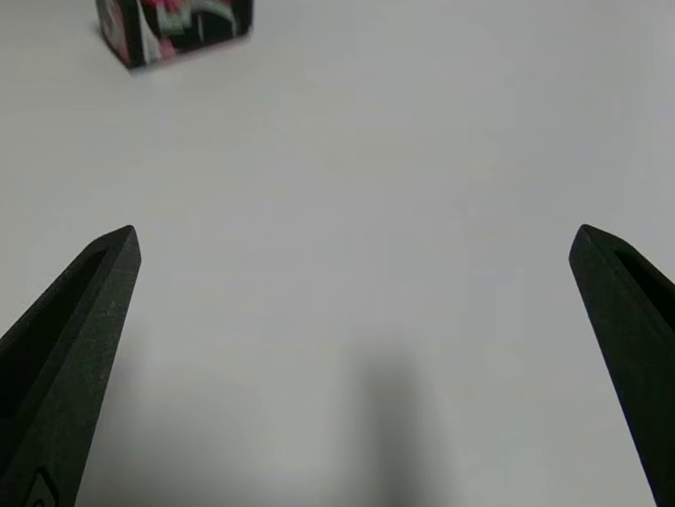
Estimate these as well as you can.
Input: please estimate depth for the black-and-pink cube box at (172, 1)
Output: Maybe 29.0 centimeters.
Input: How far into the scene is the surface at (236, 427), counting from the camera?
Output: It's 19.4 centimeters away.
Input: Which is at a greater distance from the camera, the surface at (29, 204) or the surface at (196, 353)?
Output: The surface at (29, 204) is the more distant one.
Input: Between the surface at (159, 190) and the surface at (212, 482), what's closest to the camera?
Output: The surface at (212, 482) is nearer.
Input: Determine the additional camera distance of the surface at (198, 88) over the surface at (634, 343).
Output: 20.4 centimeters farther.
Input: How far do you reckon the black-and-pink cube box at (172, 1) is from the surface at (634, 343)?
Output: Roughly 27.3 centimeters in a straight line.
